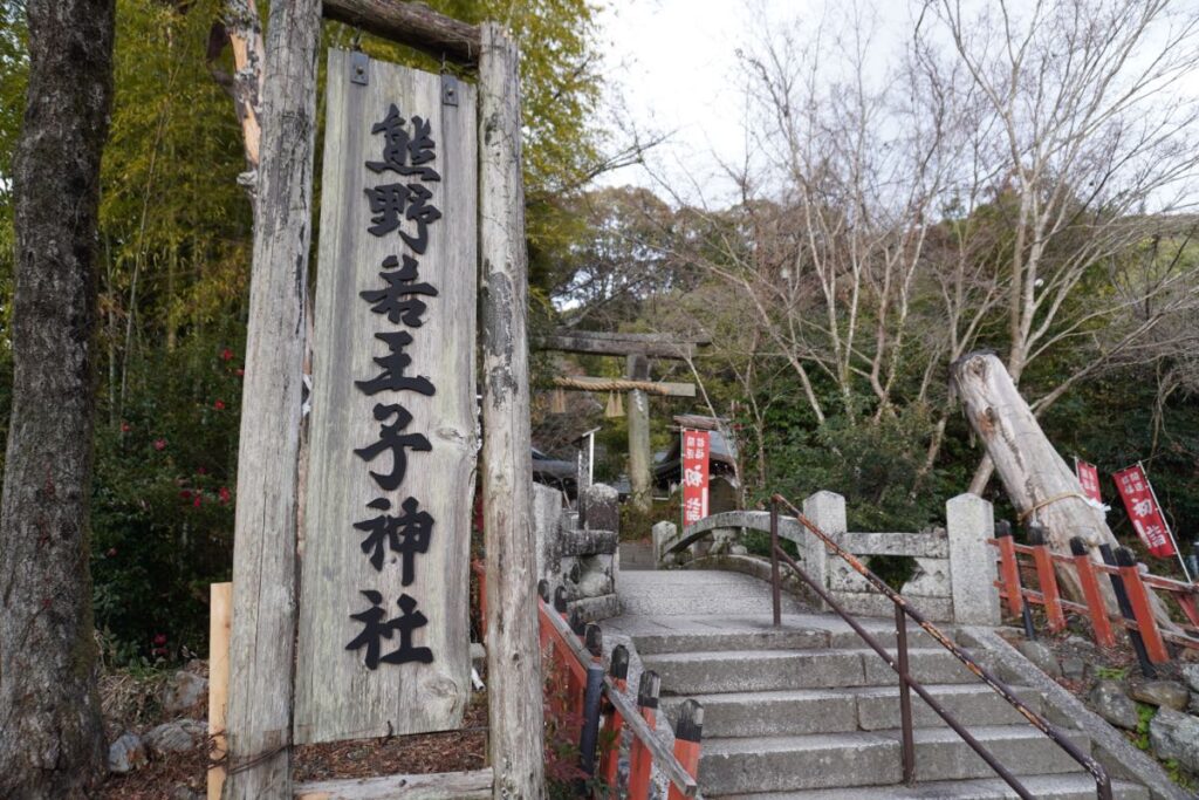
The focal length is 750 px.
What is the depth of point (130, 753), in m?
3.512
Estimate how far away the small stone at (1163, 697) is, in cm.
476.2
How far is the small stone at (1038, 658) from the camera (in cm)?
519.9
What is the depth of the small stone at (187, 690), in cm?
438.3
